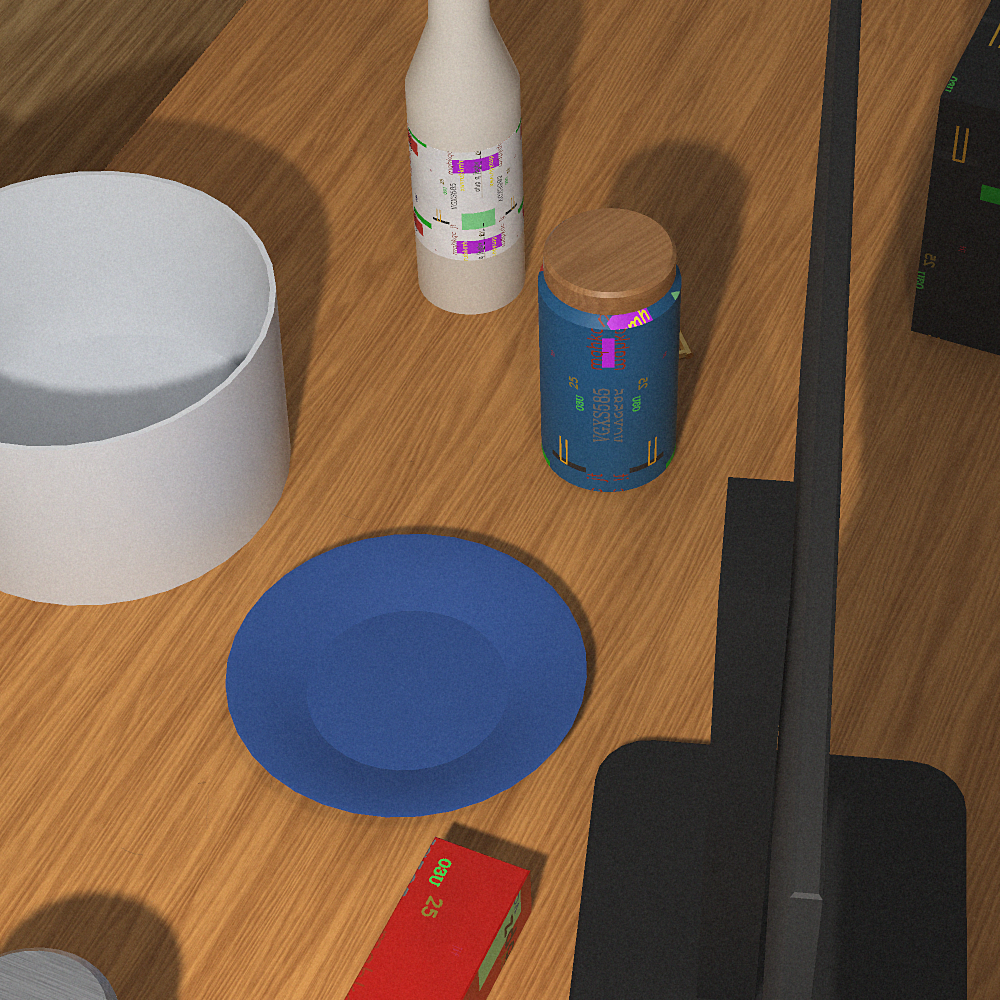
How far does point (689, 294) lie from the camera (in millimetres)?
1403

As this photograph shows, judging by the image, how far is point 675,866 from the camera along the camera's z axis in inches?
44.71

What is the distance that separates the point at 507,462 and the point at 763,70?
1.175 feet

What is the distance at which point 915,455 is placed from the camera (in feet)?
4.32

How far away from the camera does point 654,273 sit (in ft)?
3.96

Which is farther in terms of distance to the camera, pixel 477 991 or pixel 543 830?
pixel 543 830

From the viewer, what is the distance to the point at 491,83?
1292mm

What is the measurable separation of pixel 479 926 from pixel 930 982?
196mm

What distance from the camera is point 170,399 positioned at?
135.3 centimetres

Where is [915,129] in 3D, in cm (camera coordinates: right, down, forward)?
(24.5, -21.8, 149.3)

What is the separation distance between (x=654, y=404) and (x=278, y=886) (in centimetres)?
30.6

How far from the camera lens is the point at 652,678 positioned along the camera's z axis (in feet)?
4.01

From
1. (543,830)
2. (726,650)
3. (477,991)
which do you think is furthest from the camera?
(543,830)

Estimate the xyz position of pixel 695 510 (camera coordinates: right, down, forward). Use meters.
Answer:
(0.100, 0.005, 1.294)

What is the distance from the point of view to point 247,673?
3.967 ft

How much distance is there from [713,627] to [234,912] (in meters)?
0.28

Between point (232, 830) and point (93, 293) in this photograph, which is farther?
point (93, 293)

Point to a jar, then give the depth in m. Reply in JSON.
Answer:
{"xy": [609, 349], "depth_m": 1.221}
